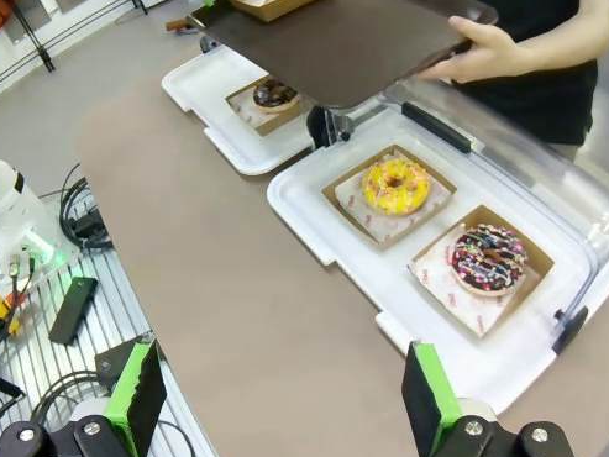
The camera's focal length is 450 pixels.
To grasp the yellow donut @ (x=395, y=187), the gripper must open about nine centimetres.
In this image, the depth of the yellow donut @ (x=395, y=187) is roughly sixty centimetres.
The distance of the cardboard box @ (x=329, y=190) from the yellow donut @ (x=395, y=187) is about ten centimetres.
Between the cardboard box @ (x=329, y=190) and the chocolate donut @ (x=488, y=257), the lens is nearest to the chocolate donut.
